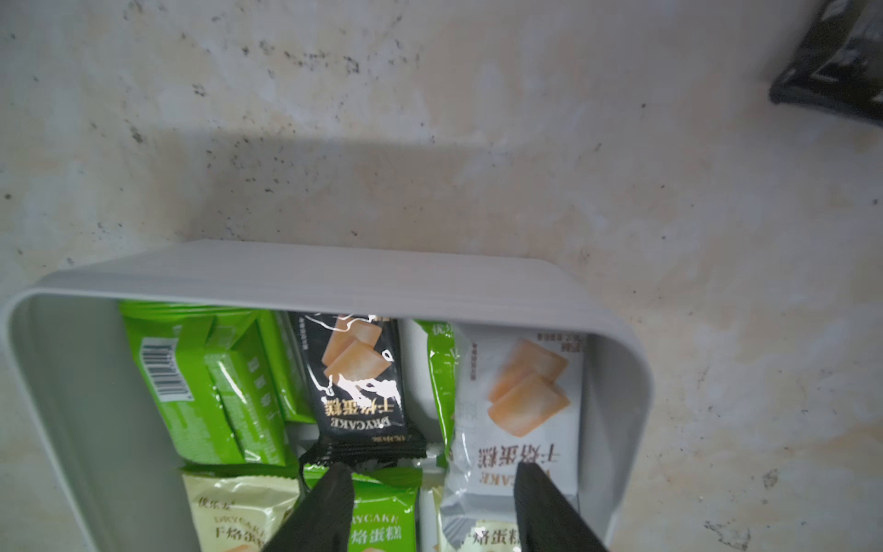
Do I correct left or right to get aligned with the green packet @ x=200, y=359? left
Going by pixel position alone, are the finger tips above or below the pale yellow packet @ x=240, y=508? above
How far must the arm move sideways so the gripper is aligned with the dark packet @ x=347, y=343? left 3.6 cm
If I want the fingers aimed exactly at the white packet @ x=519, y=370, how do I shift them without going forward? right 2.8 cm; up 1.8 cm
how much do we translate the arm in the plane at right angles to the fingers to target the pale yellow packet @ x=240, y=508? left 8.7 cm; down 5.5 cm
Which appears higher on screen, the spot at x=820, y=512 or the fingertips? the fingertips
